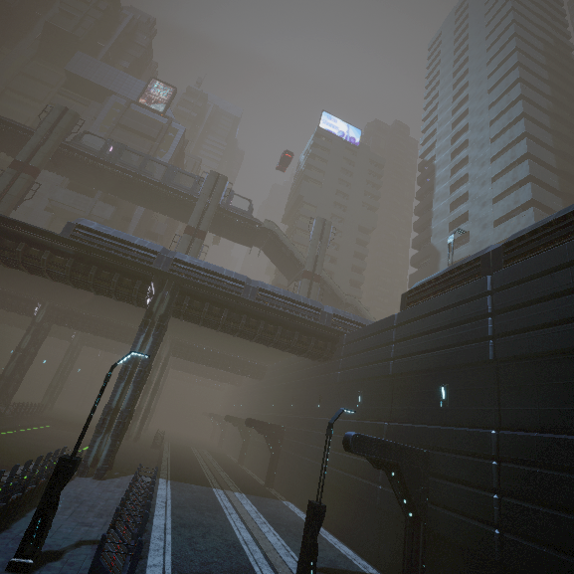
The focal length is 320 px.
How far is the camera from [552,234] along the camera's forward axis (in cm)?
1117

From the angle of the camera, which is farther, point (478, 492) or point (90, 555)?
point (478, 492)

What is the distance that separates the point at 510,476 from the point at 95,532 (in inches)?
533

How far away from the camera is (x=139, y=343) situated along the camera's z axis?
1990 centimetres

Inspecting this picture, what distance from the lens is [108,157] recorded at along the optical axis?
120 feet

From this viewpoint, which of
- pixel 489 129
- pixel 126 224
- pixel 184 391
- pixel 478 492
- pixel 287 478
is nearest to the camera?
pixel 478 492

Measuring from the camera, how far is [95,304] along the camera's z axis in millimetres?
32836

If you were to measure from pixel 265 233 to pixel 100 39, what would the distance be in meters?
66.7

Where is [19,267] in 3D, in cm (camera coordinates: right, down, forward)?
(-1667, -120, 2029)

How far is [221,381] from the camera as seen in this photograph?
54702 millimetres

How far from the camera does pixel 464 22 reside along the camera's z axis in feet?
182

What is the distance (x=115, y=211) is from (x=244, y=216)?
60.3ft

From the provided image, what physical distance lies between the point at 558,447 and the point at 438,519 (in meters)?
5.16

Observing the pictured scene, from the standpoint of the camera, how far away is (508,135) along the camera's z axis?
34.8m

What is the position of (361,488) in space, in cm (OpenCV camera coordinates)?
(374, 1015, 1557)

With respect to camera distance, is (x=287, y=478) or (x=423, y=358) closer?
(x=423, y=358)

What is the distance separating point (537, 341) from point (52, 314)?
43.0m

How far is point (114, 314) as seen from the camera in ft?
115

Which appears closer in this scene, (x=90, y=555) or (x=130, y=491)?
(x=90, y=555)

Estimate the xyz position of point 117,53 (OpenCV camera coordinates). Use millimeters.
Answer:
(-38362, -52937, 74945)

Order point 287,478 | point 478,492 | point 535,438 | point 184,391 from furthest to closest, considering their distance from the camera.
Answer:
1. point 184,391
2. point 287,478
3. point 478,492
4. point 535,438

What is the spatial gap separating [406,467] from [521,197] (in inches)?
1181

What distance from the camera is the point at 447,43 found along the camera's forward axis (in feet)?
190
